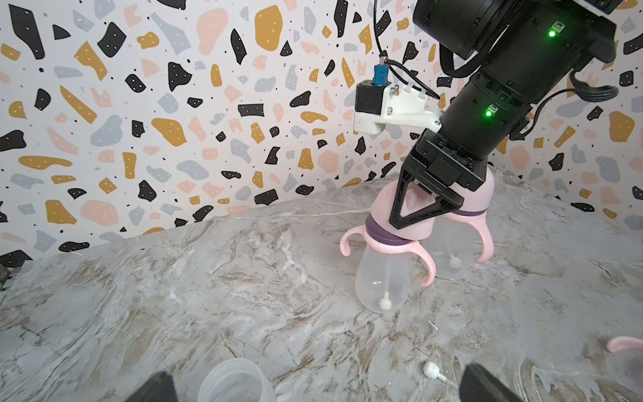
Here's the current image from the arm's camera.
sensor-to-small white straw weight near 431,369 distance - 34 cm
nearer to lens (point 425,307 / point 548,44) - point 548,44
camera depth of point 450,164 - 26 cm
viewer distance to point 506,330 - 40 cm
point 440,193 ↔ the small white straw weight near 431,369 distance - 22 cm
depth of point 573,14 - 21 cm
point 440,193 z distance from camera - 27 cm
